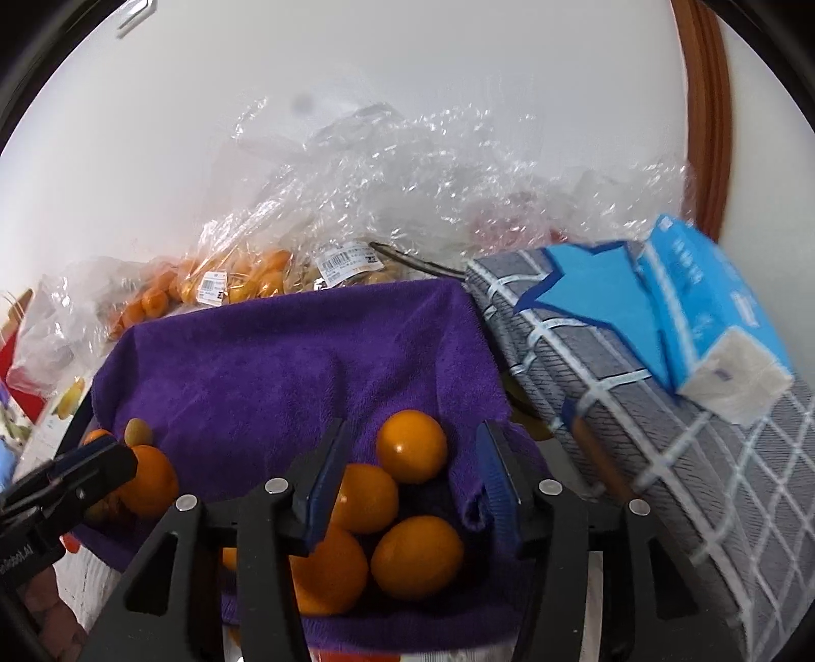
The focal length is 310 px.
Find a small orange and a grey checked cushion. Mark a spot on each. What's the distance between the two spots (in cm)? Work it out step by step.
Small orange: pixel (411, 447), depth ≈ 12.7 cm
Grey checked cushion: pixel (637, 408), depth ≈ 10.8 cm
Difference across the image ≈ 9.8 cm
Depth difference = 12.7 - 10.8 = 1.9 cm
Total distance = sqrt(difference across the image^2 + depth difference^2) = sqrt(9.8^2 + 1.9^2) = 10.0 cm
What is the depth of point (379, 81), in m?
0.254
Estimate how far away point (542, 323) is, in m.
0.148
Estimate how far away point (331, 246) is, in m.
0.273
